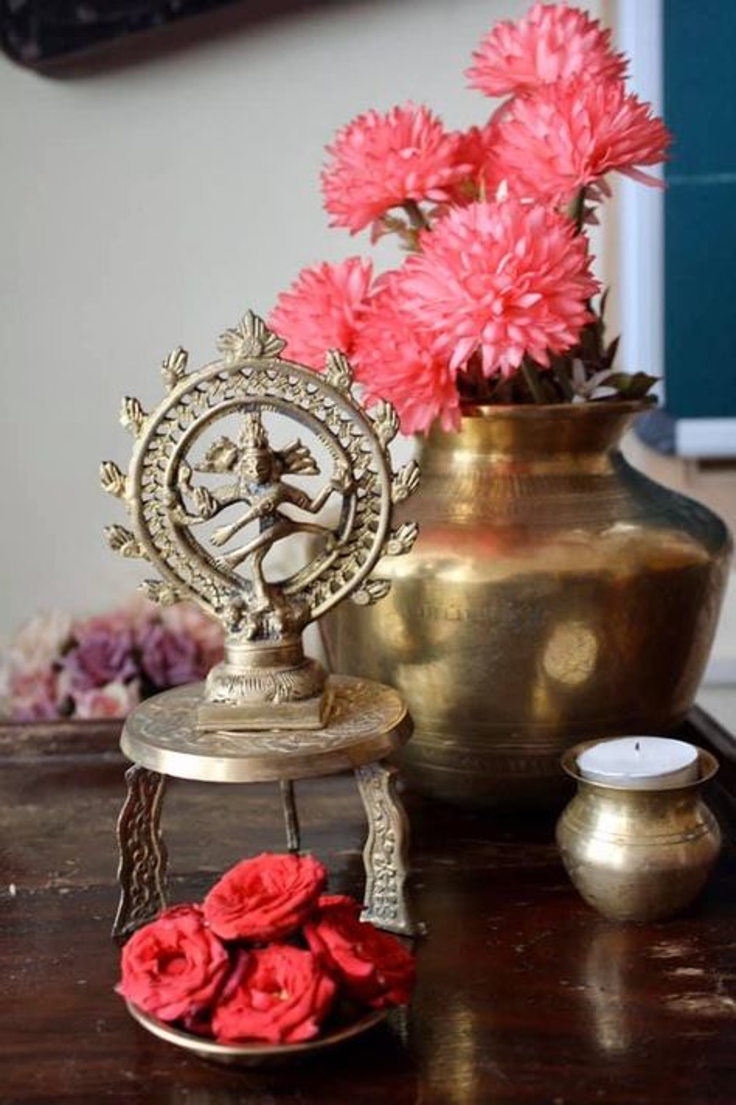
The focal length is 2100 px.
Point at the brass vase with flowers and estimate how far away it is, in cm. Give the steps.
Location: (538, 600)
Endpoints: (438, 796), (640, 404)
Span in pixels = √((640 - 438)² + (796 - 404)²) = 441 px
Actual span ≈ 15.4 cm
Depth = focal length · actual span / span in pixels = 2100 · 15.4 / 441 = 73.3 cm
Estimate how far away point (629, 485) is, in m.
0.758
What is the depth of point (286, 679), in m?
0.675
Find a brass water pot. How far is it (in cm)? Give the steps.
Location: (638, 844)
Endpoints: (558, 832), (716, 855)
Span in pixels = √((716 - 558)² + (855 - 832)²) = 160 px
Actual span ≈ 5.1 cm
Depth = focal length · actual span / span in pixels = 2100 · 5.1 / 160 = 66.9 cm
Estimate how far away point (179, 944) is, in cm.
60.6
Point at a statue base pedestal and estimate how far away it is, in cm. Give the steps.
Location: (266, 760)
Endpoints: (126, 798), (396, 776)
Span in pixels = √((396 - 126)² + (798 - 776)²) = 271 px
Actual span ≈ 8.6 cm
Depth = focal length · actual span / span in pixels = 2100 · 8.6 / 271 = 66.6 cm
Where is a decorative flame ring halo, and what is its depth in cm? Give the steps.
Location: (258, 487)
Endpoints: (165, 362), (361, 602)
Span in pixels = √((361 - 165)² + (602 - 362)²) = 310 px
Actual span ≈ 10.0 cm
Depth = focal length · actual span / span in pixels = 2100 · 10.0 / 310 = 67.7 cm
